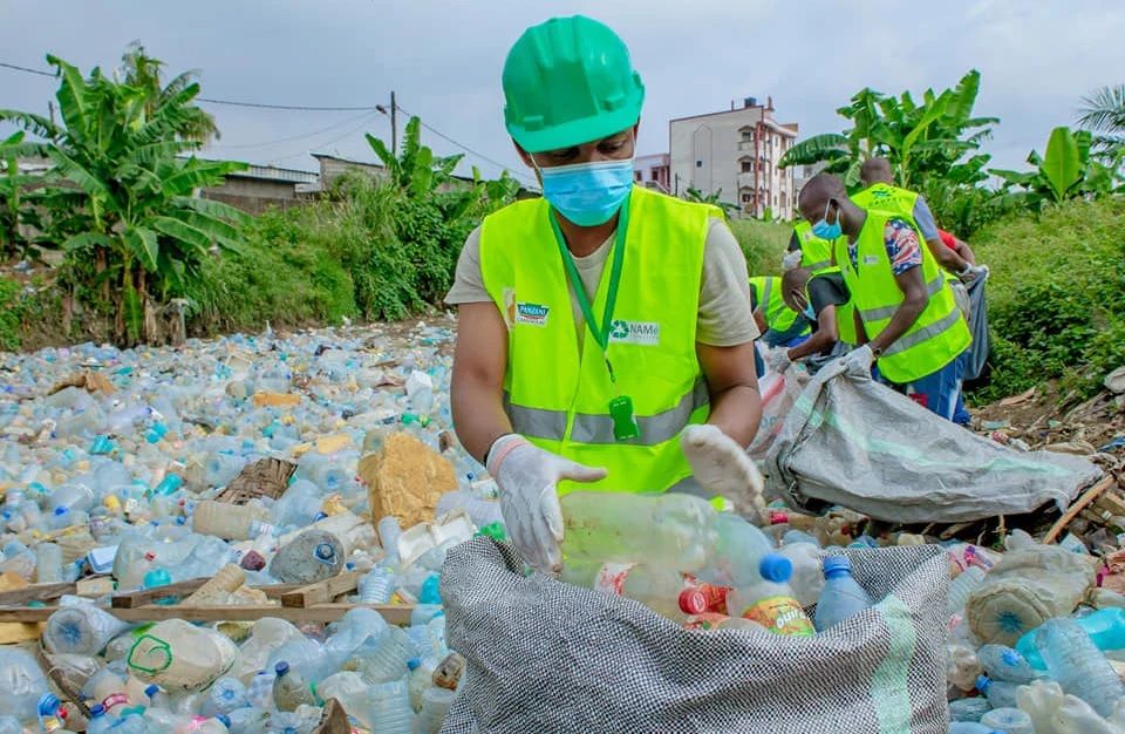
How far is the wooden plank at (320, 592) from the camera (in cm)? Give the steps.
Opposite edges: (281, 603), (361, 574)
True size: about 30.3 cm
Size in pixels = sqrt((361 - 281)^2 + (603 - 574)^2) = 85 px
Focal length: about 830 px
Distance = focal length * true size / size in pixels = 830 * 30.3 / 85 = 295.9 cm
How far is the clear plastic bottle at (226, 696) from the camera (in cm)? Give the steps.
Opposite edges: (200, 704), (248, 704)
True size: about 13.8 cm
Size in pixels = 248 - 200 = 48 px
Distance = focal length * true size / size in pixels = 830 * 13.8 / 48 = 238.6 cm
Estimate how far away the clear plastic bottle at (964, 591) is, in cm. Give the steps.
Opposite edges: (979, 567), (950, 614)
True size: about 18.4 cm
Size in pixels = sqrt((979 - 950)^2 + (614 - 567)^2) = 55 px
Distance = focal length * true size / size in pixels = 830 * 18.4 / 55 = 277.7 cm
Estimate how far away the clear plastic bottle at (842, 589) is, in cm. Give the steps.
Opposite edges: (824, 559), (854, 615)
True size: about 11.8 cm
Size in pixels = sqrt((854 - 824)^2 + (615 - 559)^2) = 64 px
Distance = focal length * true size / size in pixels = 830 * 11.8 / 64 = 153.0 cm
